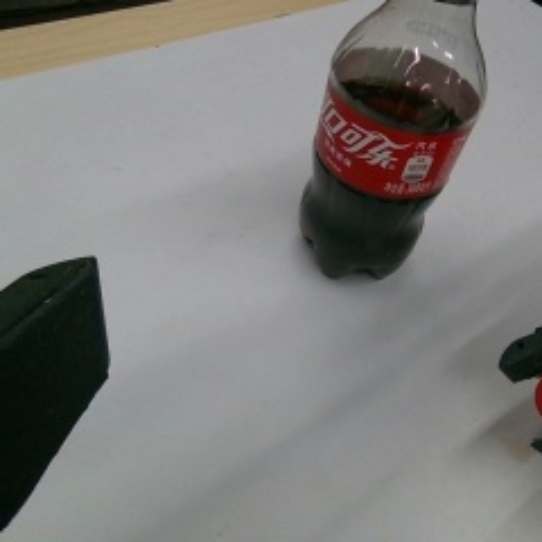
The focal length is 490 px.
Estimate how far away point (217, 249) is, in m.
0.250
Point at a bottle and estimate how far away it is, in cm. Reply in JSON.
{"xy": [400, 109], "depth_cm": 17.6}
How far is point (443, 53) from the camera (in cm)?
17.3
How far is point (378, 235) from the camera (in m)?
0.224
